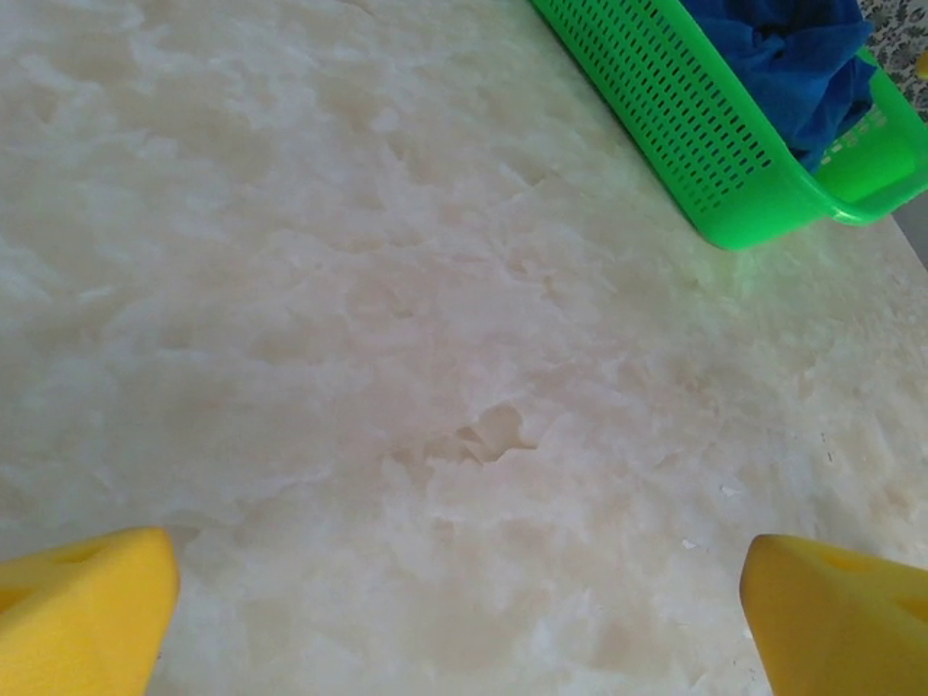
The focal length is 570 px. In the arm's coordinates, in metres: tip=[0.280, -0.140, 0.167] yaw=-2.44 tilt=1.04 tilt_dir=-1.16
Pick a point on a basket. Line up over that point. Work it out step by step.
Basket: at (714, 148)
Spot straight below the gripper: (277, 622)
Offset right in the picture ~ 0.239 m
Offset up in the picture ~ 0.305 m
Picture right, in the arm's axes = (cos(yaw), sin(yaw)) = (cos(-2.44), sin(-2.44)) = (-0.764, -0.645)
Picture up, in the arm's axes = (-sin(yaw), cos(yaw)) = (0.645, -0.764)
Move = offset right * picture right + offset up * picture up = 0.239 * (-0.764, -0.645) + 0.305 * (0.645, -0.764) = (0.014, -0.387) m
Goal = tip + move = (0.280, -0.140) + (0.014, -0.387) = (0.294, -0.527) m
Length of the move = sqrt(0.014**2 + (-0.387)**2) = 0.387 m
Lined up before moving (within 0.02 m)? 0.387 >= 0.02, so no
